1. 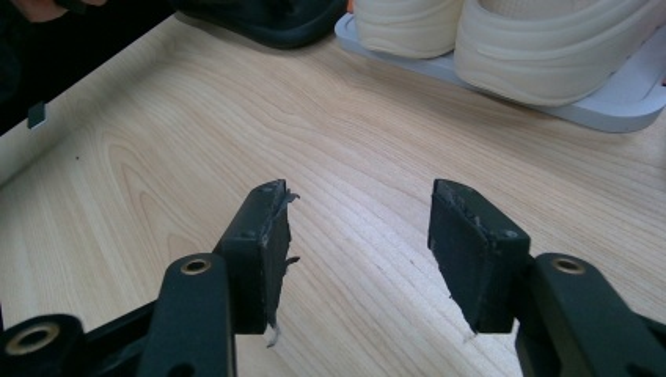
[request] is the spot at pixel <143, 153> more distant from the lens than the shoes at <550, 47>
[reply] yes
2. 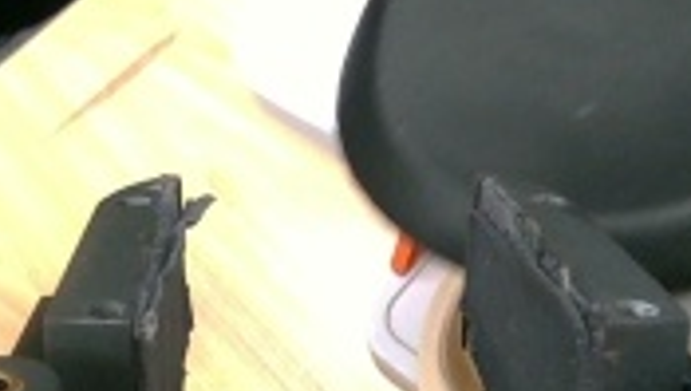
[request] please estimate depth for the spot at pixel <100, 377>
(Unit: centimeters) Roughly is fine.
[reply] Around 7cm.
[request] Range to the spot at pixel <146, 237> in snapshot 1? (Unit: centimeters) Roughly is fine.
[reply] Roughly 25cm from the viewpoint.
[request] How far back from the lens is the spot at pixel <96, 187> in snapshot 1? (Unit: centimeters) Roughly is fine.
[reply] Depth: 30cm.
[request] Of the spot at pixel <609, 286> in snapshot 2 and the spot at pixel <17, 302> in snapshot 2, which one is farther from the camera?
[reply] I think the spot at pixel <17, 302> in snapshot 2.
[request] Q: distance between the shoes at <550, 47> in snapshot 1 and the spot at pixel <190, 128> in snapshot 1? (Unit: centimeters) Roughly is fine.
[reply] It's about 27cm.
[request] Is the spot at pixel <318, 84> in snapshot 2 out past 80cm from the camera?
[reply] no
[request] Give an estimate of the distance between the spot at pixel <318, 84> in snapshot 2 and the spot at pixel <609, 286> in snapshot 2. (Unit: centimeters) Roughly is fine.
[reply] roughly 34cm
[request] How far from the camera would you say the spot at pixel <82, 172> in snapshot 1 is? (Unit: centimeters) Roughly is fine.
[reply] 32cm from the camera.
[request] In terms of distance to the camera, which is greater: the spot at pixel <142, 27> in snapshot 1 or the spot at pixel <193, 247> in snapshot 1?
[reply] The spot at pixel <142, 27> in snapshot 1, it's more distant.
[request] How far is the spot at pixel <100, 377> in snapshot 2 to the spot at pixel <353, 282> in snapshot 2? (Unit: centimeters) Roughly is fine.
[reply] Straight line: 28cm.
